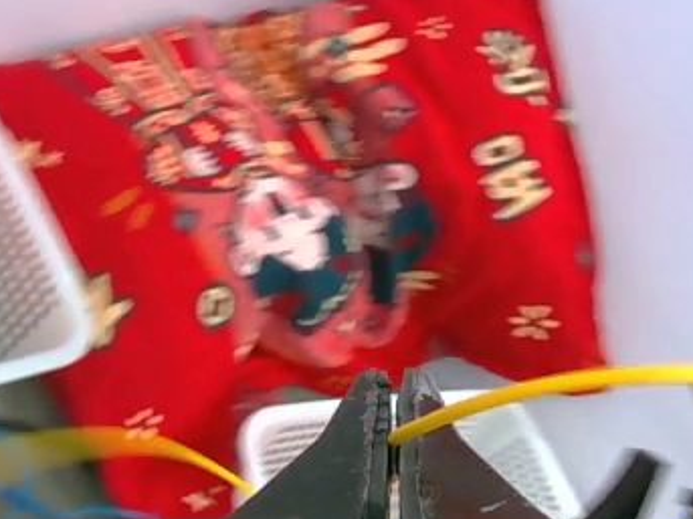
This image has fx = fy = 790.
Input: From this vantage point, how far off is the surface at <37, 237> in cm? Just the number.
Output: 58.8
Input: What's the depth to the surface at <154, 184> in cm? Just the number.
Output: 62.7
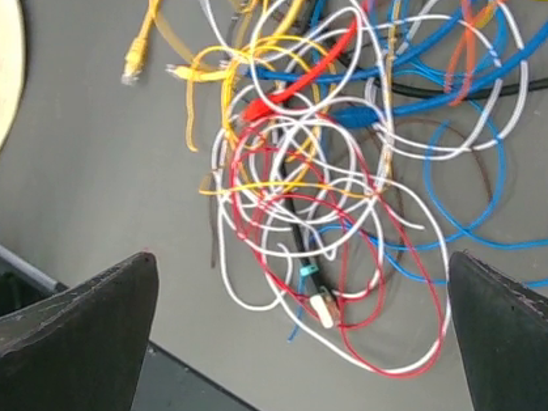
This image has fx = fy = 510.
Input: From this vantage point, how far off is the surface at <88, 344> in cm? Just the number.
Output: 10.5
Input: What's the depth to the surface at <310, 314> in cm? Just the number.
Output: 36.2
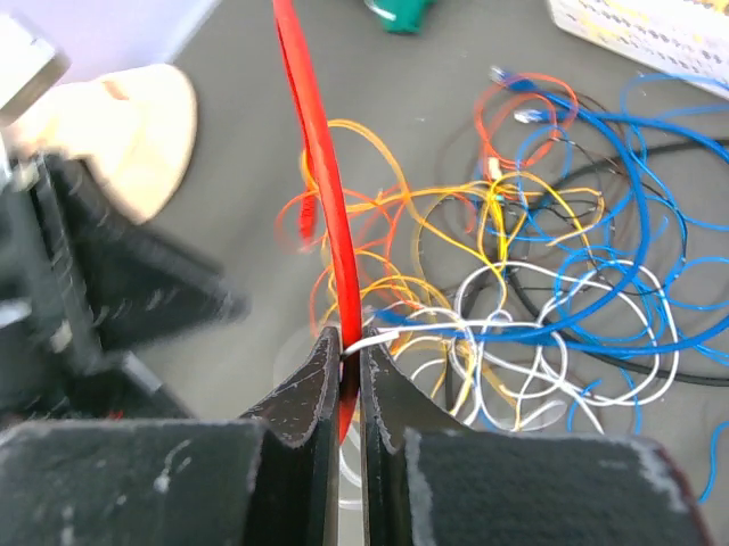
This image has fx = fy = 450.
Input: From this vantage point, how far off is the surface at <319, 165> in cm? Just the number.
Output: 11.8
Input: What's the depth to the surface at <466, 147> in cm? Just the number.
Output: 43.6
